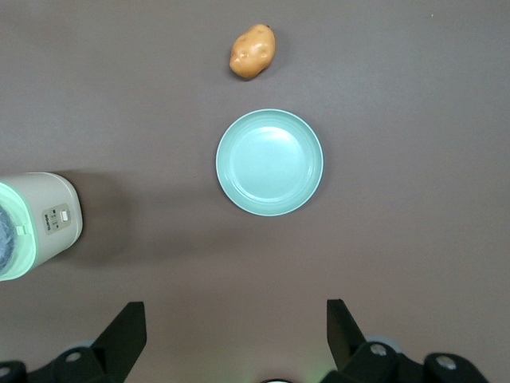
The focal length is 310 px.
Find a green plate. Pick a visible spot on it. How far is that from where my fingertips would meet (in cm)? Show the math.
Where the fingertips would meet: pixel (239, 297), depth: about 15.5 cm
Green plate: pixel (269, 161), depth: about 58.4 cm
Ahead = object depth - fingertip depth = 58.4 - 15.5 = 42.9 cm
Right of the fingertips: about 3.1 cm
Down from the fingertips: about -11.1 cm
Total distance = sqrt(ahead^2 + right^2 + down^2) = sqrt(42.9^2 + 3.1^2 + (-11.1)^2) = 44.4 cm
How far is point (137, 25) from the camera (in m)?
0.56
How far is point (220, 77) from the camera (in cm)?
56.8
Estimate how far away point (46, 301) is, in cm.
65.8
